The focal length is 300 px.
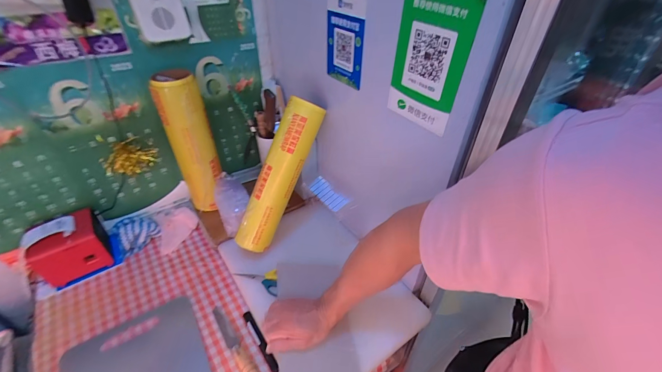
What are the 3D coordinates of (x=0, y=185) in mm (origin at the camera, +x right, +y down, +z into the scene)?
(-708, -1, 636)

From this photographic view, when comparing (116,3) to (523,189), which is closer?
(523,189)

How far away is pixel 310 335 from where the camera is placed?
518 mm

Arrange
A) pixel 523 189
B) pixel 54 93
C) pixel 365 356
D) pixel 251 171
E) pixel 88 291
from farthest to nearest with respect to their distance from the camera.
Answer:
pixel 251 171
pixel 88 291
pixel 54 93
pixel 365 356
pixel 523 189

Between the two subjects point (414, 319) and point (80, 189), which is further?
point (80, 189)

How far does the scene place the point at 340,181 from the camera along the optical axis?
960 mm

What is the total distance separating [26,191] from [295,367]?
70.6cm

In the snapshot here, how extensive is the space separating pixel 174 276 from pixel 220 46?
0.594 metres

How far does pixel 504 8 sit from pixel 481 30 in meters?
0.029

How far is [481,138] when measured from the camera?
409 millimetres

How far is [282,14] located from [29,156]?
718 mm

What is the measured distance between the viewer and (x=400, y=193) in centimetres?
108.5

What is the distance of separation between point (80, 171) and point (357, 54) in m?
0.701

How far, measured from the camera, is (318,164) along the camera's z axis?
89.1 centimetres

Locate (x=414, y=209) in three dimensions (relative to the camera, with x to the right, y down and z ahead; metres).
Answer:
(0.117, 0.033, 0.415)

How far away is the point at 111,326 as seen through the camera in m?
0.637

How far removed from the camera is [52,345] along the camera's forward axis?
1.978ft

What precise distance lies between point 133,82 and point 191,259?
1.482 ft

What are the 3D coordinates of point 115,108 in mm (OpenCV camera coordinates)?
(-506, -182, 696)

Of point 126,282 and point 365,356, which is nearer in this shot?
point 365,356

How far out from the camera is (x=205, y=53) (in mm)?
764

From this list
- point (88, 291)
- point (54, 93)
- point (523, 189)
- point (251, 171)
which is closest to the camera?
point (523, 189)

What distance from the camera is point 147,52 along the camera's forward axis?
682mm
